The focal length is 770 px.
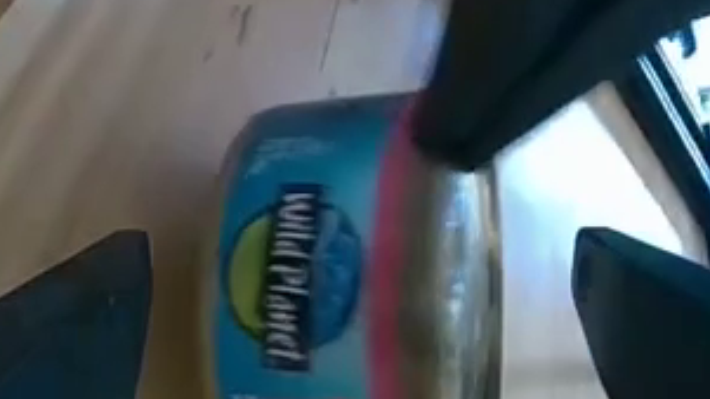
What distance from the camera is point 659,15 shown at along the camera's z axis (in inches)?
4.95

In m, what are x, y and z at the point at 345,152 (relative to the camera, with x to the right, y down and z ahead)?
(-0.002, -0.008, 0.128)

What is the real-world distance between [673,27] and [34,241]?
0.389 ft

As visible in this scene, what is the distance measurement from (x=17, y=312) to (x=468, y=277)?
0.073 metres

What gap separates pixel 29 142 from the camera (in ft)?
0.470

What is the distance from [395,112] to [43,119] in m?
0.070

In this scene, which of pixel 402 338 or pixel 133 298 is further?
pixel 402 338

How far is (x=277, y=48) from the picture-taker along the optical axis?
8.52 inches

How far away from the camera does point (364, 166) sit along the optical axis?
0.125 m

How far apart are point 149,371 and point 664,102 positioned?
45.7 centimetres

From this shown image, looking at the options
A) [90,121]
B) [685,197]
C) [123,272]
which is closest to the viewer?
[123,272]

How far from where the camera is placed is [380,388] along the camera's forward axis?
0.122m

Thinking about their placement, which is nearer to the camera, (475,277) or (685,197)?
(475,277)

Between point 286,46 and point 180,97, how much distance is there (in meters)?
0.050

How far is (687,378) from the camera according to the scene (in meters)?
0.085

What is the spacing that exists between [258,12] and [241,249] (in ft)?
0.340

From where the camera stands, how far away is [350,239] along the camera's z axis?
4.80 inches

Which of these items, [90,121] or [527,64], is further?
[90,121]

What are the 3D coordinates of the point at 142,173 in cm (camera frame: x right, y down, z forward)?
(-4.7, -0.6, 16.6)

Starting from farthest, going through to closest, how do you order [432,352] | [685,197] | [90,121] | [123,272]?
[685,197] → [90,121] → [432,352] → [123,272]

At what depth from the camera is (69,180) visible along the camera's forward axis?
14.9cm

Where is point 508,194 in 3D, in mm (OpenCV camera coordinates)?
(63, -3, 324)

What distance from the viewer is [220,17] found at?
0.199 m
